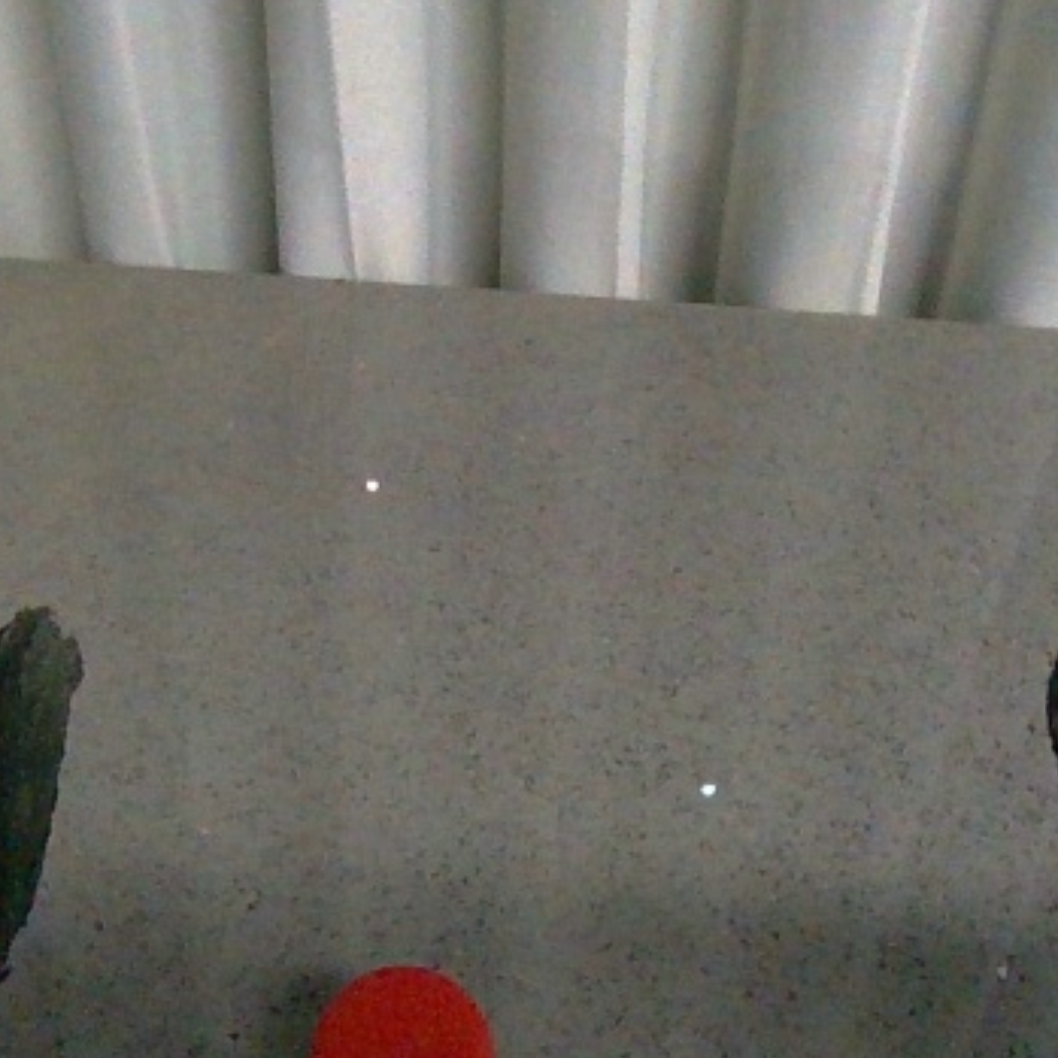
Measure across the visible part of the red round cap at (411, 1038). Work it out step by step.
True span ≈ 3.8 cm
Edges: (310, 1038), (492, 1038)
Span in the image = 492 - 310 = 182 px
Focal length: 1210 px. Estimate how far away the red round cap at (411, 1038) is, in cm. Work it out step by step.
Depth = focal length × true span / span in the image = 1210 × 3.8 / 182 = 25.3 cm
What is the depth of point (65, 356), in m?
0.652
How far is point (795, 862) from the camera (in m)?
0.370
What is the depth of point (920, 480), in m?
0.548
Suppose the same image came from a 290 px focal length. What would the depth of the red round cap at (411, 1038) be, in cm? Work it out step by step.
Depth = focal length × true span / span in the image = 290 × 3.8 / 182 = 6.1 cm
